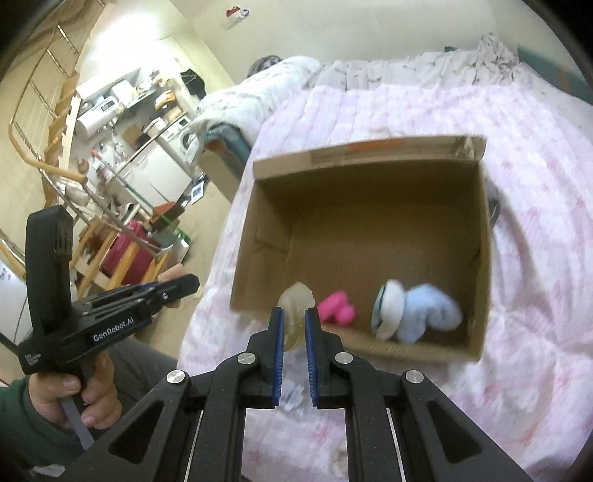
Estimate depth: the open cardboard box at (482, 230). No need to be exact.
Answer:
It's about 153 mm away.
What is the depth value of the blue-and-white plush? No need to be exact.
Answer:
I'd say 180 mm.
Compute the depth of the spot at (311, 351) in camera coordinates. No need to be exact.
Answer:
About 85 mm from the camera.
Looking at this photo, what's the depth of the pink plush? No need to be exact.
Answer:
267 mm.
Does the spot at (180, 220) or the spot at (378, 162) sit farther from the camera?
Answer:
The spot at (180, 220) is the more distant one.
